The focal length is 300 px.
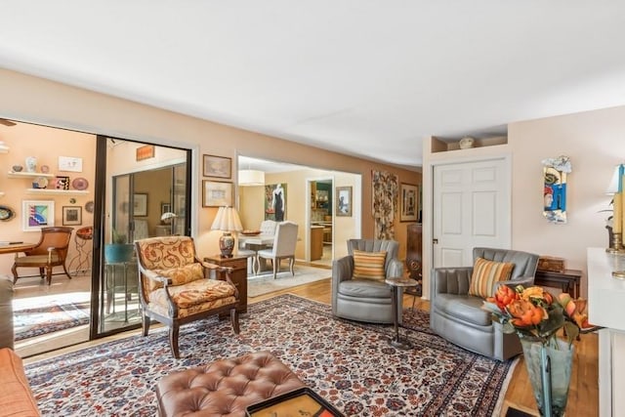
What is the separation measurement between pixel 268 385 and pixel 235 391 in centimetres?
15

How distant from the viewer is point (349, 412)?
6.05 feet

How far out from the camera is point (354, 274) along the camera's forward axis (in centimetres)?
367

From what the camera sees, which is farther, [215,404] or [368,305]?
[368,305]

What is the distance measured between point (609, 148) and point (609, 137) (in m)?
0.13

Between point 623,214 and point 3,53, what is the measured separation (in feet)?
13.0

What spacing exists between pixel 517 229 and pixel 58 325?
17.3ft

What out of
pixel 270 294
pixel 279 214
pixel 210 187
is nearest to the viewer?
pixel 210 187

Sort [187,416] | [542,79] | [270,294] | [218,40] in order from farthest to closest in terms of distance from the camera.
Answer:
[270,294] > [542,79] > [218,40] > [187,416]

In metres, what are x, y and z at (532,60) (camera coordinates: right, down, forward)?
(1.61, -1.08, 2.21)

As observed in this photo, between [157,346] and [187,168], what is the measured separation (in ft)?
6.49

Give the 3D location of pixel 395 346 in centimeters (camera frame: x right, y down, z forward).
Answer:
(74, 124, 272)

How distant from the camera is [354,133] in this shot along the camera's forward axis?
14.2ft

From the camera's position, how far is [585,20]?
1753mm

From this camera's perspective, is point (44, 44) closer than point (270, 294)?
Yes

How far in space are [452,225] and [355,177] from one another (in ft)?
9.05

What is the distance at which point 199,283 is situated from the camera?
304cm

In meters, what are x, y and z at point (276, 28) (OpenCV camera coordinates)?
(-0.22, -1.10, 1.85)

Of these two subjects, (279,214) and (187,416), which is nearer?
(187,416)

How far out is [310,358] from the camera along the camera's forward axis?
8.23 feet

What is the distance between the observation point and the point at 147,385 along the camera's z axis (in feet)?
7.04

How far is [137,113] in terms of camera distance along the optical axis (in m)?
3.16

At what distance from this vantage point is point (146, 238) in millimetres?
3246
